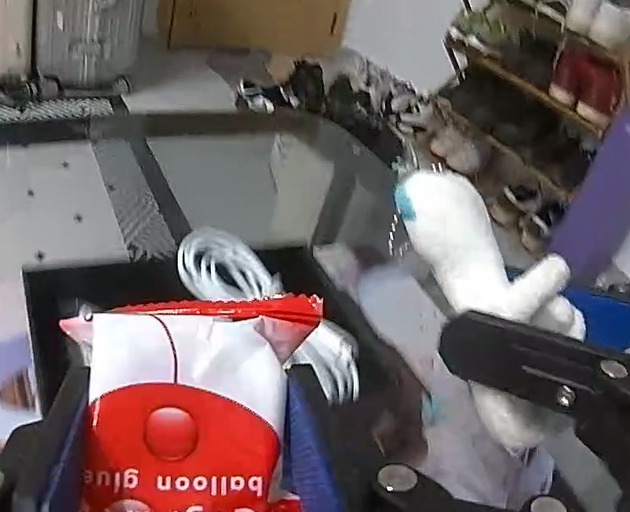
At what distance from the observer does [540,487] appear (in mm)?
324

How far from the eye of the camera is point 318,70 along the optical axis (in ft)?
6.47

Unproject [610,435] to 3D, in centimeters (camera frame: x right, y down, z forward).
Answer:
(6.2, 3.5, 8.9)

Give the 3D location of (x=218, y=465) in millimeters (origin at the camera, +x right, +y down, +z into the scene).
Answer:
(-18, 42, 98)

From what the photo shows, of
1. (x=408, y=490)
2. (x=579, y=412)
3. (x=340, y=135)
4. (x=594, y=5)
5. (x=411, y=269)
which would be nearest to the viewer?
(x=408, y=490)

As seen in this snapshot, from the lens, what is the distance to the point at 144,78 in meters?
1.76

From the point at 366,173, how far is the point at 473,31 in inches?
47.38

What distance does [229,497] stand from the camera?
0.10m

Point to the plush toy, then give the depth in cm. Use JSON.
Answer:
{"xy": [476, 239], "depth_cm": 14.3}

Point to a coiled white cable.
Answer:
(229, 264)

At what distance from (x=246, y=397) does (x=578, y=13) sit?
1506mm

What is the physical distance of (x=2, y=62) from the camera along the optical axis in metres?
1.33

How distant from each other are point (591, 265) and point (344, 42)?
66.39 inches

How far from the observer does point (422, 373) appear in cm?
38.0

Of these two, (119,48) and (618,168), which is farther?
(119,48)

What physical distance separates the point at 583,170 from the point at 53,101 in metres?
1.66

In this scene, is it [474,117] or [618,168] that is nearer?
[618,168]

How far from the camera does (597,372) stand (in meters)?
0.10

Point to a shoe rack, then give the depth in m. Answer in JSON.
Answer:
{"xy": [552, 18], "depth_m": 1.279}

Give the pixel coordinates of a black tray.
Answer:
(59, 308)

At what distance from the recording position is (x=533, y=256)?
150.8cm
